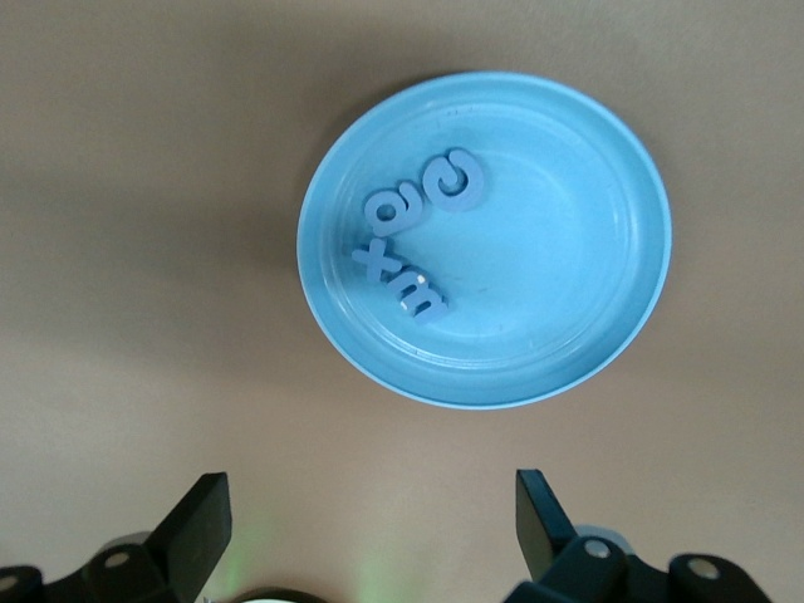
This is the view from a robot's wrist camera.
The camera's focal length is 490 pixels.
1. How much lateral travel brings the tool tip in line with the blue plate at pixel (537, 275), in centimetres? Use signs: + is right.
+8.8
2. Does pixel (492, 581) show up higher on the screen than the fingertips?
no
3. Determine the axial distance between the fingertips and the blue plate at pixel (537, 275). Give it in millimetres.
125
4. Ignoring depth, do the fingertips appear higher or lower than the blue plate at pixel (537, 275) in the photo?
lower
